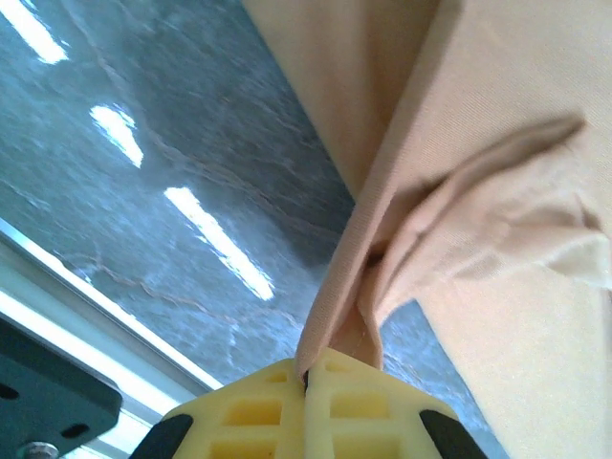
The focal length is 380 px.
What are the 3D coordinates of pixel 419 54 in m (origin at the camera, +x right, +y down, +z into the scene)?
(0.031, -0.046, 0.098)

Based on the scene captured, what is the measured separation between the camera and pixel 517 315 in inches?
6.44

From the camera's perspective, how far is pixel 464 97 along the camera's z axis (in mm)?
105

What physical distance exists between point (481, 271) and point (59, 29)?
14.5cm

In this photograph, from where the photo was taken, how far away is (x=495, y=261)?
0.442ft

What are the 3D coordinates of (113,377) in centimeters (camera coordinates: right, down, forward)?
(-7.3, 5.7, 14.6)

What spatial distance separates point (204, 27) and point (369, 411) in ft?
0.297

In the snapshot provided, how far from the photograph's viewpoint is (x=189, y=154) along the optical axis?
0.104 m

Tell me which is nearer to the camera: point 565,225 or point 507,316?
point 565,225

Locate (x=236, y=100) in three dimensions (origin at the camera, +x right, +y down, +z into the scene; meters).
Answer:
(-0.017, -0.034, 0.098)

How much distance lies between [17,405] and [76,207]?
81 mm

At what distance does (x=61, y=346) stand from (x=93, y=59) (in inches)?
3.94

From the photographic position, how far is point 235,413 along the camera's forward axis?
0.217 ft

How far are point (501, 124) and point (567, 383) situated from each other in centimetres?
16.9

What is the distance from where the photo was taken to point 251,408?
0.067 metres

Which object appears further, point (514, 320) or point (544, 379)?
point (544, 379)

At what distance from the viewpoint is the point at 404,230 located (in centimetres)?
12.2

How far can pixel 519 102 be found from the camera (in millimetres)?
109

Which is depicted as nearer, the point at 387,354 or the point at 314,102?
the point at 314,102

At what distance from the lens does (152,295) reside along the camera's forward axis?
12.7cm

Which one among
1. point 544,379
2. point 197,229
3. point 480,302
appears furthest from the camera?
point 544,379

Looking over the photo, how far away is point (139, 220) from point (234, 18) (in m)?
0.062

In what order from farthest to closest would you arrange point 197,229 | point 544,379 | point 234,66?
point 544,379, point 197,229, point 234,66
